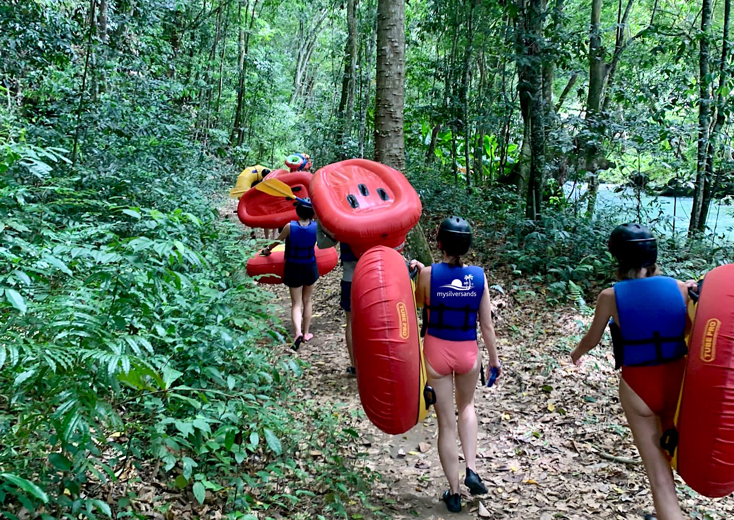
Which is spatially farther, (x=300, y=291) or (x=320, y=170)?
(x=300, y=291)

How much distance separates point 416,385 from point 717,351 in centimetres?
156

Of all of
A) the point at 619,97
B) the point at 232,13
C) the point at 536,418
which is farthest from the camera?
the point at 232,13

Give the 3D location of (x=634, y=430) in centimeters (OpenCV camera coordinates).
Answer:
(151, 96, 295)

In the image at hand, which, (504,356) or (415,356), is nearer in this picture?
(415,356)

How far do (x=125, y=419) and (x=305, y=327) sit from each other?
3.65 metres

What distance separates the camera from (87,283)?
248 centimetres

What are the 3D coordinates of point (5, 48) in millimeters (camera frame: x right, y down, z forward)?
(-5428, -3168, 7836)

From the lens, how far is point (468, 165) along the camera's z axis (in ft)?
38.3

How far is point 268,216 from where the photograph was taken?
8898 millimetres

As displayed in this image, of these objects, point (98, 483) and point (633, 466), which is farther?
point (633, 466)

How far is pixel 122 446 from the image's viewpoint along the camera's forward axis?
2799 mm

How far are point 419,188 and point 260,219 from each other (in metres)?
3.99

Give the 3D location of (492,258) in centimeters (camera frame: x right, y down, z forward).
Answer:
(212, -2, 882)

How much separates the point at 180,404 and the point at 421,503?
5.76ft

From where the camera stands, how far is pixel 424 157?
16141 mm

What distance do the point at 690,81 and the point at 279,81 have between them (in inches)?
674

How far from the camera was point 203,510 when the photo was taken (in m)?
3.03

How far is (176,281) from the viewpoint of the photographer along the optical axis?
2623 millimetres

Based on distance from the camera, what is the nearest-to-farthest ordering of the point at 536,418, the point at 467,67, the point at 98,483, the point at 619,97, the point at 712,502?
the point at 98,483
the point at 712,502
the point at 536,418
the point at 619,97
the point at 467,67

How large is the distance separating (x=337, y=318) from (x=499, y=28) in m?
6.90

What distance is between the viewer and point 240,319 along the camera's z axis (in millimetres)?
3904

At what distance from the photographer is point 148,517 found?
2805mm
